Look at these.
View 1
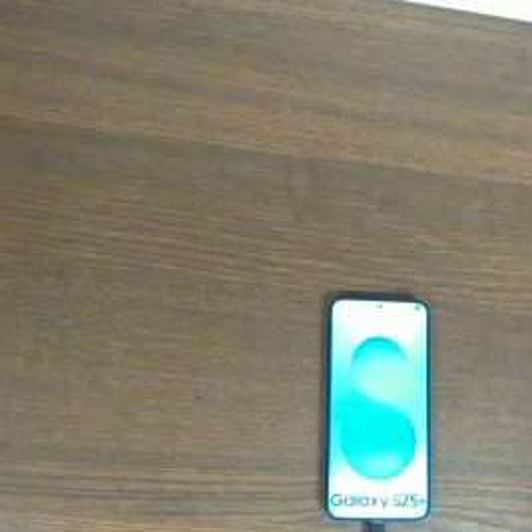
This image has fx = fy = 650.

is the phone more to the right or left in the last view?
right
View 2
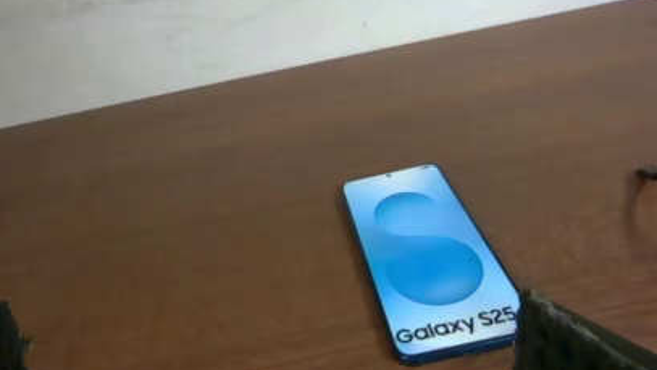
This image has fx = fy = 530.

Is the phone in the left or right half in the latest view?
right
